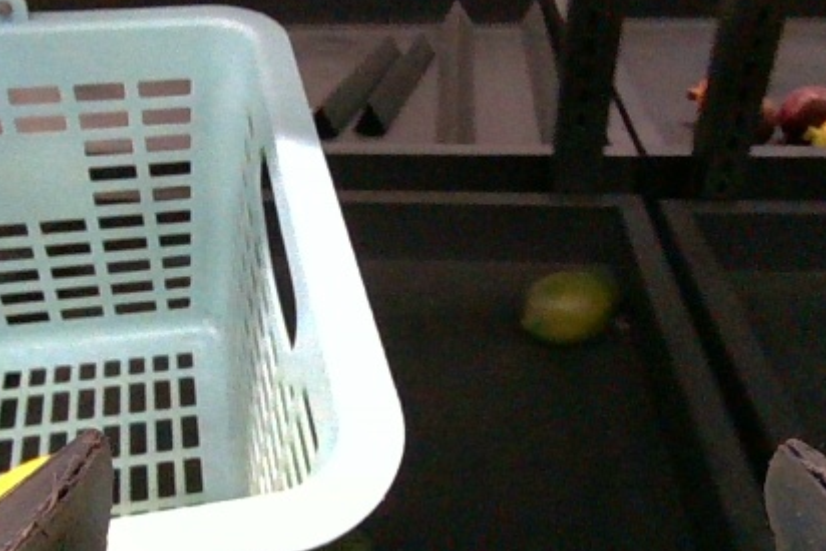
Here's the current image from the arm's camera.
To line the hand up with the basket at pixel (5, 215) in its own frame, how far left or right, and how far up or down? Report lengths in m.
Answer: 0.200 m to the left / 0.105 m down
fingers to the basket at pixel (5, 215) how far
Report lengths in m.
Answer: 0.374 m
